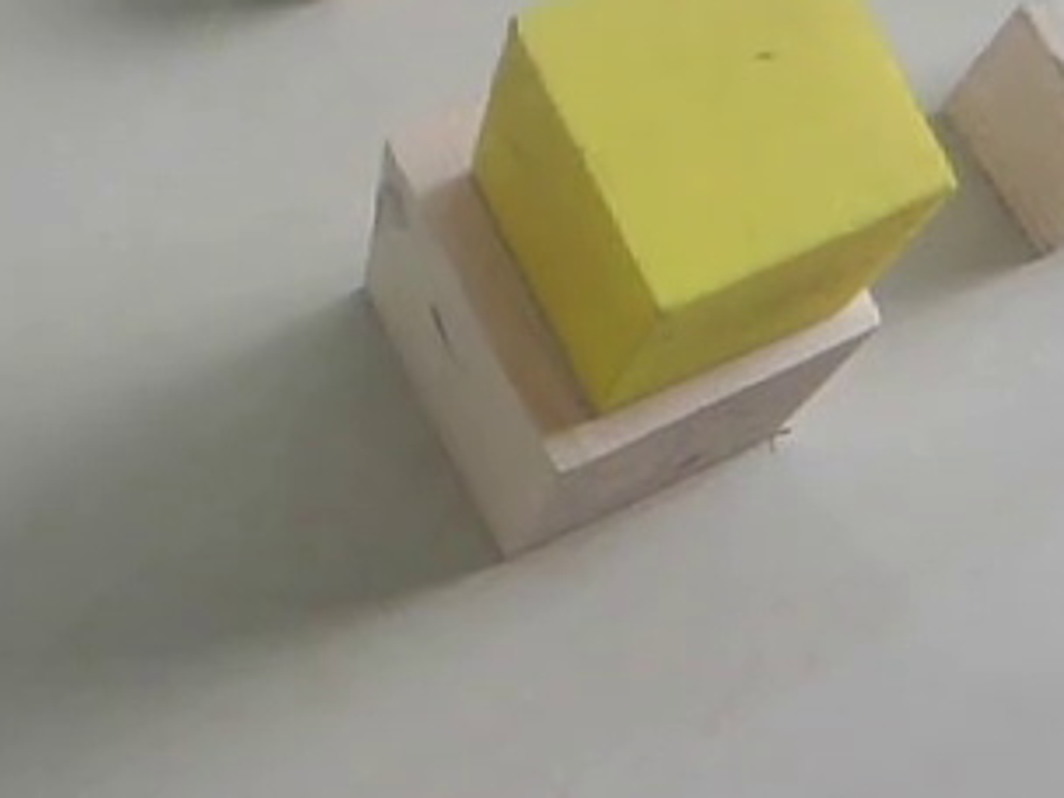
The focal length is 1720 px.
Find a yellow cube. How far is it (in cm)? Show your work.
Location: (708, 148)
Endpoints: (513, 247), (895, 56)
Size in pixels = sqrt((895 - 513)^2 + (247 - 56)^2) = 427 px
Real size ≈ 8.1 cm
Distance = focal length * real size / size in pixels = 1720 * 8.1 / 427 = 32.6 cm
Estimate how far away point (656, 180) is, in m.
0.298
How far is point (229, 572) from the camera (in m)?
0.415
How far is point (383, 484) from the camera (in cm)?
42.4
